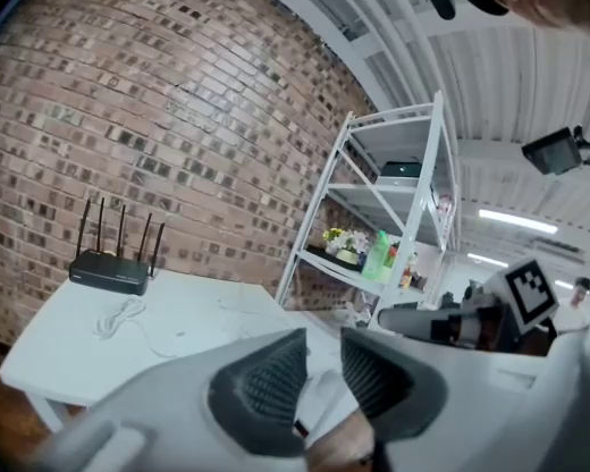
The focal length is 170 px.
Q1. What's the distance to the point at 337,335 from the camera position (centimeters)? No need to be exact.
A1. The point at 337,335 is at a depth of 92 cm.

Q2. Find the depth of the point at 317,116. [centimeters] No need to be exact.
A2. In camera coordinates, the point at 317,116 has a depth of 89 cm.

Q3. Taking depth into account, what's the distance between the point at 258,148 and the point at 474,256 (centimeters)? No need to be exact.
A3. The vector from the point at 258,148 to the point at 474,256 has a length of 542 cm.

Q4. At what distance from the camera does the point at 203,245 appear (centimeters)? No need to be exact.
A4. The distance between the lens and the point at 203,245 is 73 cm.

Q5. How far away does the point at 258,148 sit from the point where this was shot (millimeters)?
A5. Relative to the camera, the point at 258,148 sits at a depth of 767 mm.

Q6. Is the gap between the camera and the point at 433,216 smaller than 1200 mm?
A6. Yes

